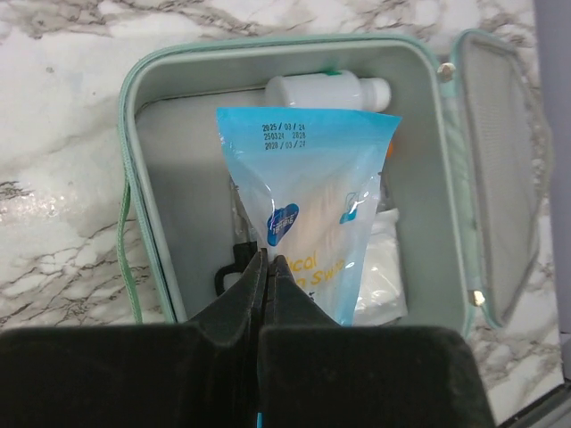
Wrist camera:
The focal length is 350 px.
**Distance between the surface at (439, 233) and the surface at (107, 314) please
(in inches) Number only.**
10

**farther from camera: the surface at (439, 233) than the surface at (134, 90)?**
Yep.

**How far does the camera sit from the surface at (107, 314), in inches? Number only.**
10

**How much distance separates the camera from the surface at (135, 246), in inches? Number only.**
10

